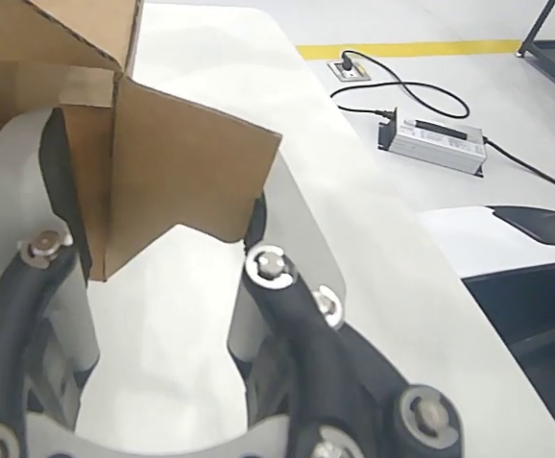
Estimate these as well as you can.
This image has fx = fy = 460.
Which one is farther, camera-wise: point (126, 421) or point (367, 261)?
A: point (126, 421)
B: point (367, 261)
B
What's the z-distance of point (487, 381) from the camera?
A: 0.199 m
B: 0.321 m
B
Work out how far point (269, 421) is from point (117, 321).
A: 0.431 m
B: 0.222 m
B
